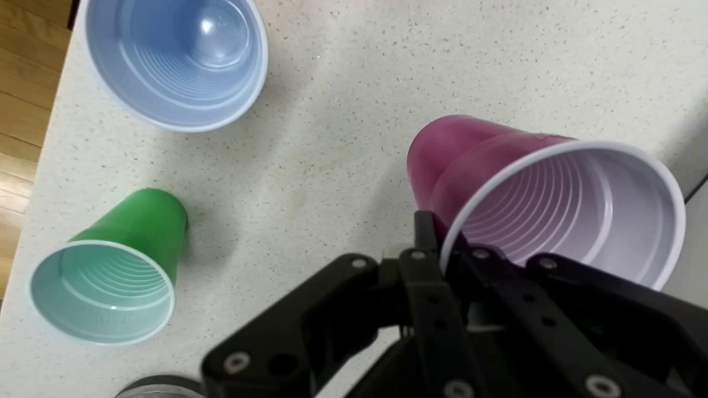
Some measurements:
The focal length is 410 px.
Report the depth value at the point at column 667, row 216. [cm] 15.6
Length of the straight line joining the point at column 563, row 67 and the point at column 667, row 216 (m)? 0.266
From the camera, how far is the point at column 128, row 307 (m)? 0.309
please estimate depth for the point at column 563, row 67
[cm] 37.8
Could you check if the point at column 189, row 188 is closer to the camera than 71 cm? yes
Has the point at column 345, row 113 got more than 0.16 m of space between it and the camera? yes
